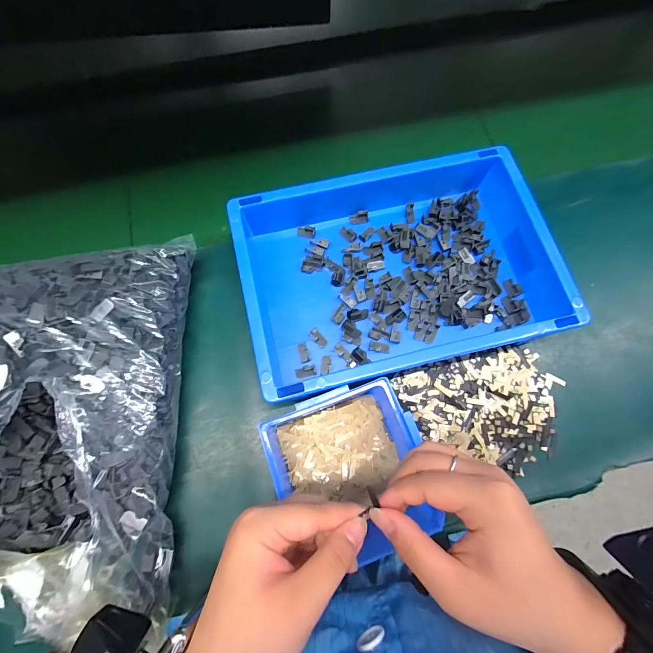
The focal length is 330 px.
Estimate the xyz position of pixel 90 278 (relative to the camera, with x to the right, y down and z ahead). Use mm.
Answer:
(-218, -45, 305)

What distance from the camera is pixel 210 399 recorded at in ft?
1.151

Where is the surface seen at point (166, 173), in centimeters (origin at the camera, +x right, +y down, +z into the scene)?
(-22.4, -21.4, 46.1)

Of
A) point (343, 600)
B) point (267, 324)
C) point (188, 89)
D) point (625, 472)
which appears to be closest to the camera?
point (343, 600)

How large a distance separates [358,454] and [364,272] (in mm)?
190

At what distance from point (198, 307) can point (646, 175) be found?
58.7 cm

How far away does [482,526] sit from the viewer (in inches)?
6.77

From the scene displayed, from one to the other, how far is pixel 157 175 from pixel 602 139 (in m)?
0.598

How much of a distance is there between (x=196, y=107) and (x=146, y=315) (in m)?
0.352

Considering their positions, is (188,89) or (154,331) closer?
(154,331)

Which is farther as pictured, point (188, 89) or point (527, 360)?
point (188, 89)

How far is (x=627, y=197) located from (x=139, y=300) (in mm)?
588

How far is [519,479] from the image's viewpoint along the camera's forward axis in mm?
327

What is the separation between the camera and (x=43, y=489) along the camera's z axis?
0.291m

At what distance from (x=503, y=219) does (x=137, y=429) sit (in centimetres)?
42.8

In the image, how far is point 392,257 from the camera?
1.233ft

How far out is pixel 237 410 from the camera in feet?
1.141

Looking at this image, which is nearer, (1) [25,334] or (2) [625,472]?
(1) [25,334]

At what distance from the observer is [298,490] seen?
11.93 inches

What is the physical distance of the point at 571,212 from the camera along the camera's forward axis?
425 mm

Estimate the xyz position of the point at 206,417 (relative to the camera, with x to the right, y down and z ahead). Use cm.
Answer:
(-12.6, 9.5, 34.5)

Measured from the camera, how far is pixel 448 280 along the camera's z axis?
1.184ft

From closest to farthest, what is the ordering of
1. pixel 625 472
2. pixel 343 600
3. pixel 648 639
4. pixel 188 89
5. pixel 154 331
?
pixel 648 639
pixel 343 600
pixel 154 331
pixel 188 89
pixel 625 472
